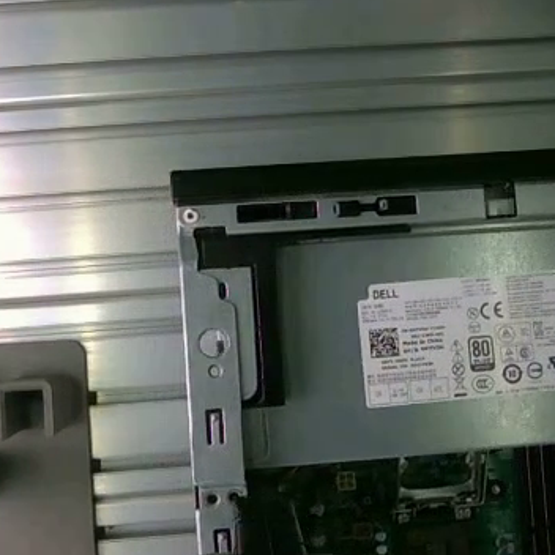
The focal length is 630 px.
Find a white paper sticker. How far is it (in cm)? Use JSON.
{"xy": [446, 339], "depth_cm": 21.8}
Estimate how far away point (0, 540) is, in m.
0.361
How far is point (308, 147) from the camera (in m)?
0.381
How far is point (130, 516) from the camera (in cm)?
36.8
